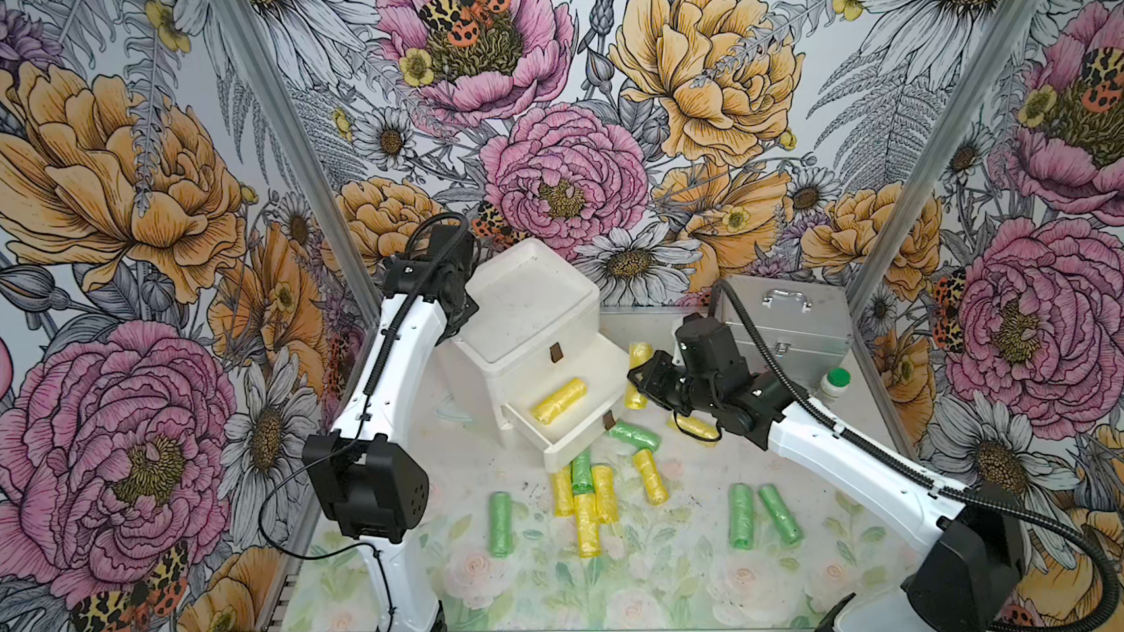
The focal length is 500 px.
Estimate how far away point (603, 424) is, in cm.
90.0
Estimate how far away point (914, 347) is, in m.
1.04
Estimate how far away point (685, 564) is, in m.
0.85
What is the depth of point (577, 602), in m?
0.81
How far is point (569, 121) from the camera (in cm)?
92.5
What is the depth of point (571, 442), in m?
0.84
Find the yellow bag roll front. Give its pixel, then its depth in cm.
(588, 503), 89.7 cm
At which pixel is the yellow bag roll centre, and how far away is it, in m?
(605, 480), 0.928 m
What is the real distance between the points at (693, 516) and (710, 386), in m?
0.41
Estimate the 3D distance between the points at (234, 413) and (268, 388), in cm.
9.0
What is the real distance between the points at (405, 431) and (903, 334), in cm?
104.1
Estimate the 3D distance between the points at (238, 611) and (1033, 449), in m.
1.27
